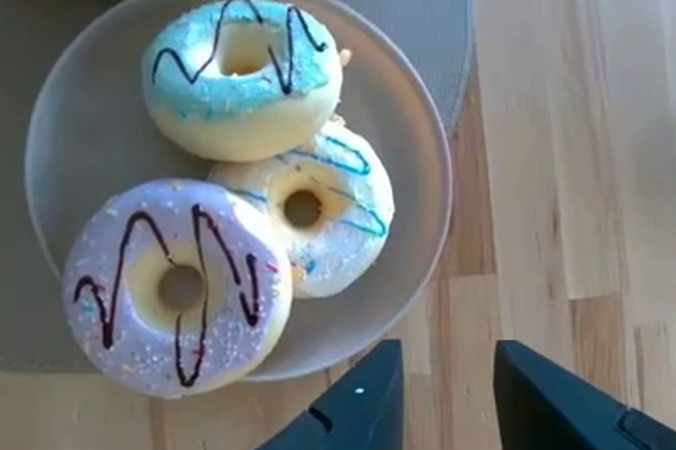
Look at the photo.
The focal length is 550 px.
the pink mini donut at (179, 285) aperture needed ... 8.2 cm
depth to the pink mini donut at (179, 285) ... 21.1 cm
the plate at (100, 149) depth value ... 24.6 cm
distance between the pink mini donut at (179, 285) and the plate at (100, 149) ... 8.6 cm
